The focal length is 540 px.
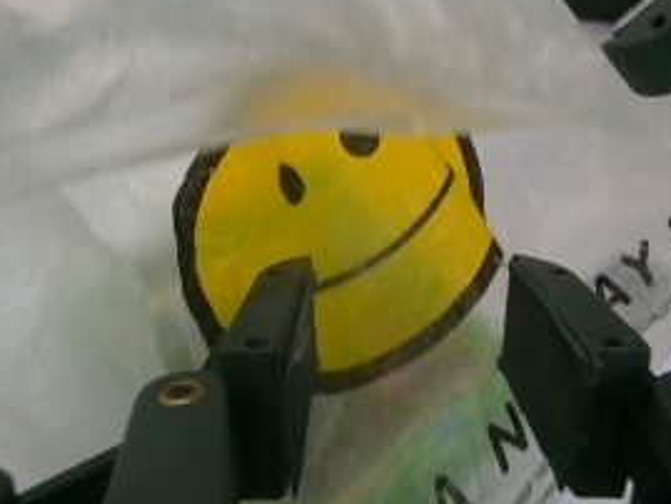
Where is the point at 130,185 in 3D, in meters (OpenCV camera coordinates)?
(-0.061, -0.020, 0.166)

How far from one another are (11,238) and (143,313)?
0.05 meters

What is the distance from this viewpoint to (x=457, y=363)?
15.8cm

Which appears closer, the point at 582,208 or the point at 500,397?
the point at 500,397

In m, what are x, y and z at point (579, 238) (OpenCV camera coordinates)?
(0.089, -0.005, 0.192)

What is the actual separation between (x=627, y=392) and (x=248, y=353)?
50 millimetres

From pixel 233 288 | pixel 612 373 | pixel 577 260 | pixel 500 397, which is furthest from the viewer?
pixel 577 260

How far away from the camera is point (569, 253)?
0.19 metres

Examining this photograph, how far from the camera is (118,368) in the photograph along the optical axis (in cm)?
13.7

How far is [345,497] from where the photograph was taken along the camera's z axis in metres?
0.14

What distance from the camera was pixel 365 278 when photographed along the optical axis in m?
0.14

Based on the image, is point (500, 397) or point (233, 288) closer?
point (233, 288)

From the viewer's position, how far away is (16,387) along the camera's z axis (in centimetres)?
13.3

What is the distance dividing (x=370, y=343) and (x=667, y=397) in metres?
0.09

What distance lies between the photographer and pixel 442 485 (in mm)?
148

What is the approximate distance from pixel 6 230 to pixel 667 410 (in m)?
0.17

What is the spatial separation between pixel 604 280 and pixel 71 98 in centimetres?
18.6

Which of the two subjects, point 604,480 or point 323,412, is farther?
point 323,412

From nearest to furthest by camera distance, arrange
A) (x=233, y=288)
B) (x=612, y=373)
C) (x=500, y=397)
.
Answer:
1. (x=612, y=373)
2. (x=233, y=288)
3. (x=500, y=397)

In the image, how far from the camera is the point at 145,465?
0.06 metres

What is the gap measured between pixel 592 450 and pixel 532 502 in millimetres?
107

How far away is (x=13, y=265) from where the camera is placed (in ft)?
0.50

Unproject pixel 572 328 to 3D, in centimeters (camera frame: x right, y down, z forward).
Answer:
(3.4, 1.1, 7.5)
